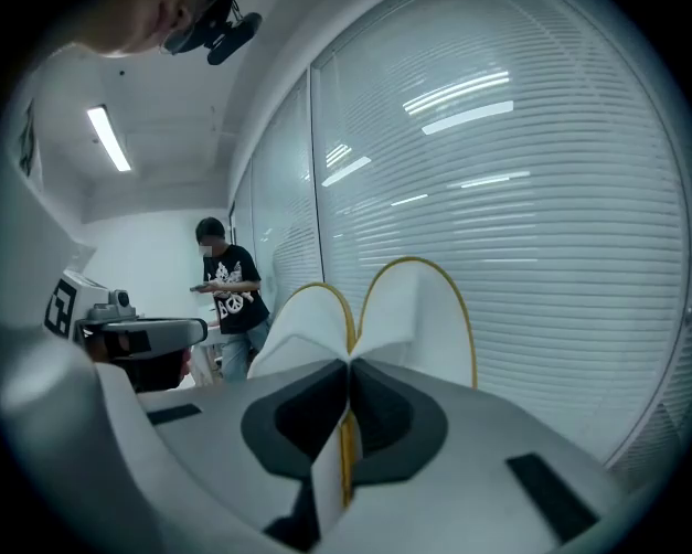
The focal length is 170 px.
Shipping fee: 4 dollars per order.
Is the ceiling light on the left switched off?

No, it's lit.

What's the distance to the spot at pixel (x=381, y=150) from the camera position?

0.423m.

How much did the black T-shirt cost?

Can't tell from the photo.

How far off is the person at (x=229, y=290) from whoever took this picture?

1.004m.

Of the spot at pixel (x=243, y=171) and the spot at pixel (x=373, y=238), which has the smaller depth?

The spot at pixel (x=373, y=238).

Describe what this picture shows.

A fisheye view from a gripper shows two white slippers with yellow edging held up in front of a glass wall with blinds, while a person in a black printed T-shirt stands in the background and part of another person's face shows at the top.

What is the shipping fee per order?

4 dollars

